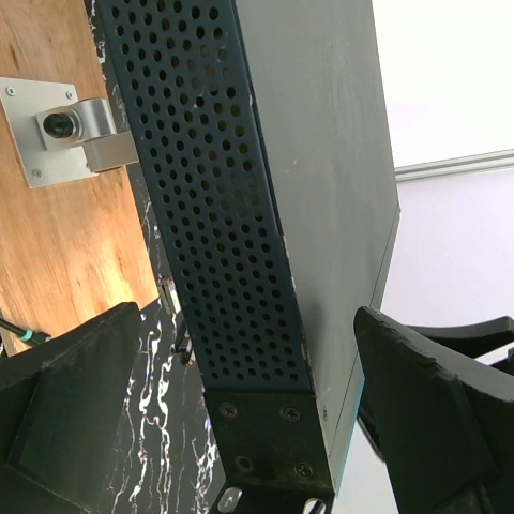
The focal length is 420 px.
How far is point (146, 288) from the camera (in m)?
0.543
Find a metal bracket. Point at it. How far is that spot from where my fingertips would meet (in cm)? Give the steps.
Where the fingertips would meet: pixel (246, 315), depth ≈ 14.9 cm
Metal bracket: pixel (65, 138), depth ≈ 39.4 cm
Ahead = object depth - fingertip depth = 39.4 - 14.9 = 24.5 cm
Right of the fingertips ≈ -17.5 cm
Down from the fingertips ≈ -13.5 cm
Distance = sqrt(ahead^2 + right^2 + down^2) = sqrt(24.5^2 + (-17.5)^2 + (-13.5)^2) = 33.0 cm
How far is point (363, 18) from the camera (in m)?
0.363
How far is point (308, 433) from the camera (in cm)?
14.1
